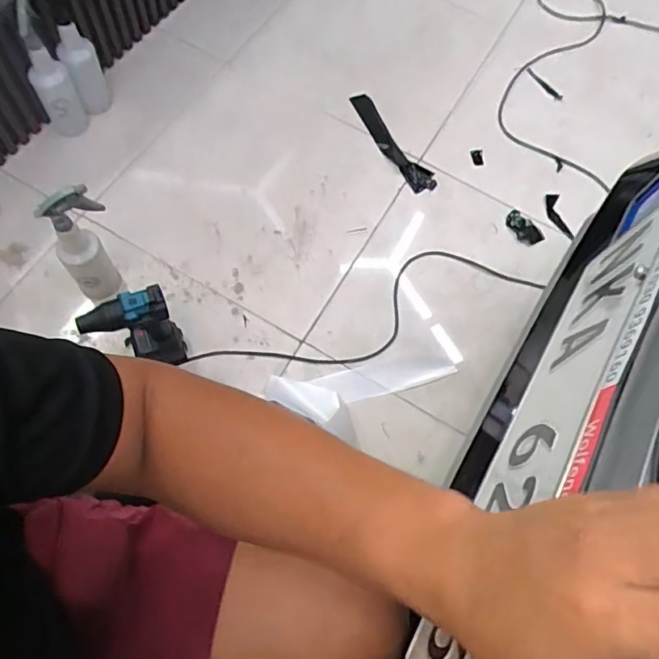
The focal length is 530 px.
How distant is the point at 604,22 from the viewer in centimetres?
155.5

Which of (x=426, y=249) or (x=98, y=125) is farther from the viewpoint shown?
(x=98, y=125)

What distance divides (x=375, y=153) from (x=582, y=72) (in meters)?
0.64

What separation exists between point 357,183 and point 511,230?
1.339 ft

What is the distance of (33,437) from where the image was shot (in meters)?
0.28

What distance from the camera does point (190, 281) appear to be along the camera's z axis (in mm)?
1240

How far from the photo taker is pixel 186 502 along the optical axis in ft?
1.05

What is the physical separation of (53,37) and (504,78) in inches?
45.39

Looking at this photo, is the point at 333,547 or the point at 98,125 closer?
the point at 333,547

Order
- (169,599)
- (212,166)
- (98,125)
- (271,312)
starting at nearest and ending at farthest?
1. (169,599)
2. (271,312)
3. (98,125)
4. (212,166)

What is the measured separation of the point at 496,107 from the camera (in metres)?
1.41

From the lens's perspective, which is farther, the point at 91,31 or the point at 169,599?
the point at 91,31

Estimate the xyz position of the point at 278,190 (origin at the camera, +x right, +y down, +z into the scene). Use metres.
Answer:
(-0.141, -0.381, 1.470)

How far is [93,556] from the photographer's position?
462mm

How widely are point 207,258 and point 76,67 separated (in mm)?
620

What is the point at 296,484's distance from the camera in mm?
291

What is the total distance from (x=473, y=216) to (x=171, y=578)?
1.12 meters

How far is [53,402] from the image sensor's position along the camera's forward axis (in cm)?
28.6

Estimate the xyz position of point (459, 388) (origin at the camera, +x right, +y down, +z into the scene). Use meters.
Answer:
(0.298, 0.137, 1.231)

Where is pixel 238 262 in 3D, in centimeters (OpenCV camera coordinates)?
(-22.2, -16.5, 130.5)

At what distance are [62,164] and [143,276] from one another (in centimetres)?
49.2

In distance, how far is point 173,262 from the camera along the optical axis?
1.29 meters

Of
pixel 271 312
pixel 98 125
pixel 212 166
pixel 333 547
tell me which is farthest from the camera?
pixel 212 166
